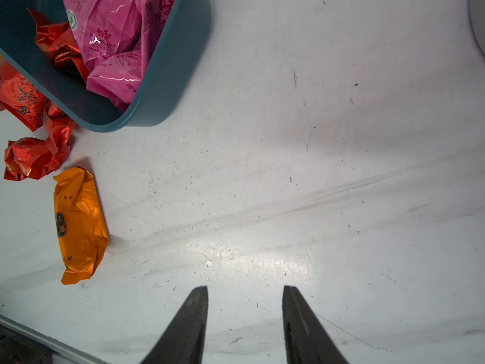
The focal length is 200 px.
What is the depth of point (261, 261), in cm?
21.2
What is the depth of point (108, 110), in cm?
20.3
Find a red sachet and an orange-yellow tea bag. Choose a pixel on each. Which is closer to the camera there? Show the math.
Red sachet: at (55, 39), depth ≈ 20.0 cm
Orange-yellow tea bag: at (81, 229), depth ≈ 25.2 cm
Compare the depths: 20.0 < 25.2
Closer: red sachet
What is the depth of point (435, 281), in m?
0.171
